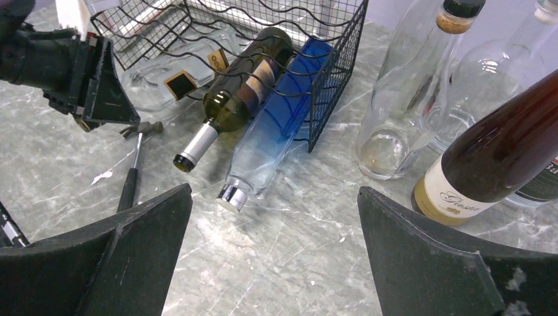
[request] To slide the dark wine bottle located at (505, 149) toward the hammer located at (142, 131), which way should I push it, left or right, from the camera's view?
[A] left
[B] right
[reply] A
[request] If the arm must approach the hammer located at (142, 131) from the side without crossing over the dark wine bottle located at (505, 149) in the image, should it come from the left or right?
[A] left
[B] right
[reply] A
